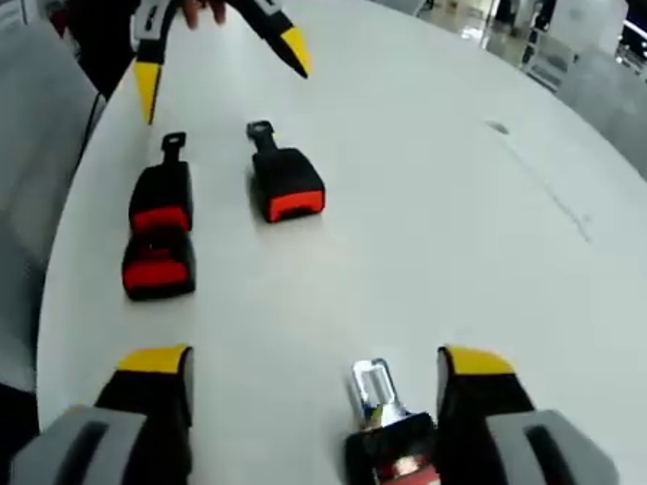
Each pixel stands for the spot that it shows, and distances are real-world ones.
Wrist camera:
Any idea how far the spot at pixel (185,78) is from the spot at pixel (536,150)?

600 millimetres

Depth-wise, how much farther is the spot at pixel (185,78) than the spot at pixel (429,439)?

283 millimetres

Less than 300 millimetres from the camera: is that where the spot at pixel (119,332) is? Reply YES or NO.

YES

How far does the spot at pixel (536,150) lie from the point of view of this shot?

404 millimetres

Find the distance between the spot at pixel (81,202) and the camera.

229 millimetres

